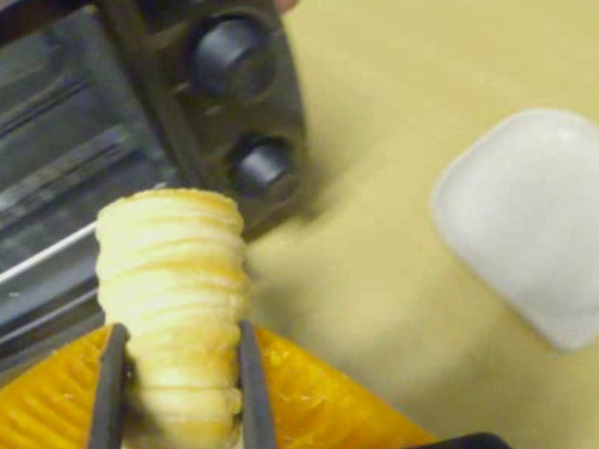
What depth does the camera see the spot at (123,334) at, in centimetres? About 13.0 cm.
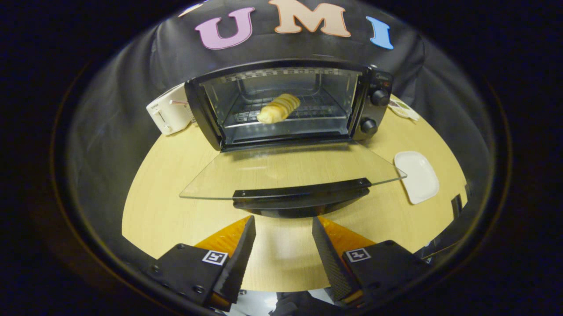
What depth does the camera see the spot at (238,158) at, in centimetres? About 28.9 cm.
